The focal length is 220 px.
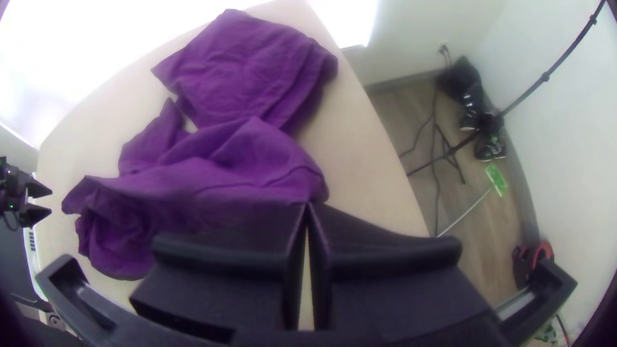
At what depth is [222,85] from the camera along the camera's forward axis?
30.6 cm

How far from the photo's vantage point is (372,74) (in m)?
1.135

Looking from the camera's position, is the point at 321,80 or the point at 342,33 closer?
the point at 321,80

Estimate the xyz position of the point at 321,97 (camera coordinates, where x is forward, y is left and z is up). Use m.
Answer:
(0.332, -0.018, 0.075)

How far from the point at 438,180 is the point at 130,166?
1.334 m

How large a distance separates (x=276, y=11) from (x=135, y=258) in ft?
1.865

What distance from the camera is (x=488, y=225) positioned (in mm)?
981

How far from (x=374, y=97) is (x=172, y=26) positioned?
1.130 metres

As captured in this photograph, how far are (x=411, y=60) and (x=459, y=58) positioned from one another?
460mm

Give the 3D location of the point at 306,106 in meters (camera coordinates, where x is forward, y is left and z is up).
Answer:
(0.309, 0.004, 0.058)

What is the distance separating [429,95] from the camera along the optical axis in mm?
1284

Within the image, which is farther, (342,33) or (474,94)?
(474,94)

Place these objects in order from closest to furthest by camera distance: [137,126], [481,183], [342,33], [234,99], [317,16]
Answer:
[234,99] < [137,126] < [317,16] < [342,33] < [481,183]

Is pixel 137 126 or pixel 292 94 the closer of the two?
pixel 292 94

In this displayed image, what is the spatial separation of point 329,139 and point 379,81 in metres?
1.051

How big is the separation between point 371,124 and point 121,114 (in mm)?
523

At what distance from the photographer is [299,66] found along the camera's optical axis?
303 mm

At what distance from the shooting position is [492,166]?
1093 millimetres

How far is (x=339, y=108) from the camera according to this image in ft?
1.096

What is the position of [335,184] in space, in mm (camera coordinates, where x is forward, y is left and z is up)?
(295, -36, -51)

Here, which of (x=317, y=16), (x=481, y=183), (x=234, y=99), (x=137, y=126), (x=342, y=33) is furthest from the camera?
(x=481, y=183)

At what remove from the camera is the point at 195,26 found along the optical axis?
545 millimetres

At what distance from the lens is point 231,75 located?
0.315m
